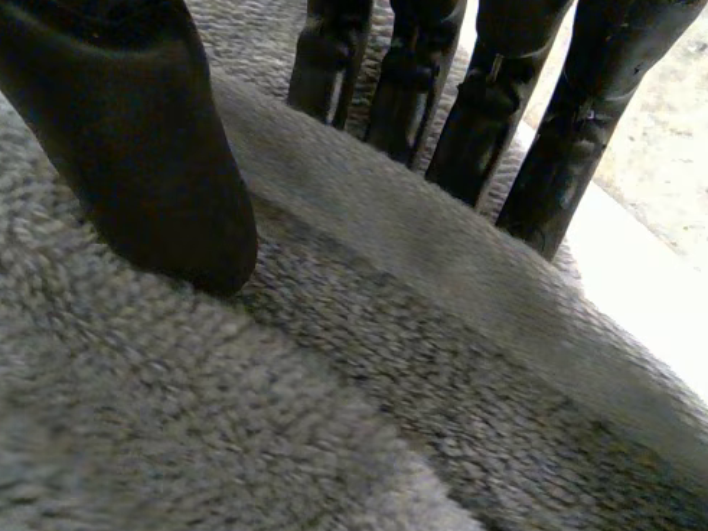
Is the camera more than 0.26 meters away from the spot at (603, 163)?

yes

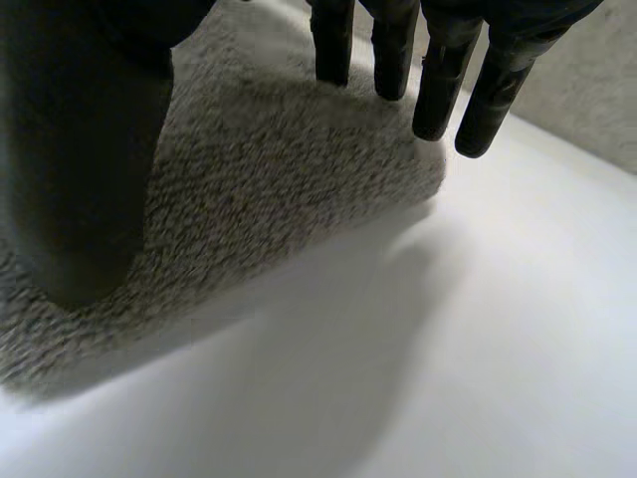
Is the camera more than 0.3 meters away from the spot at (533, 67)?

yes

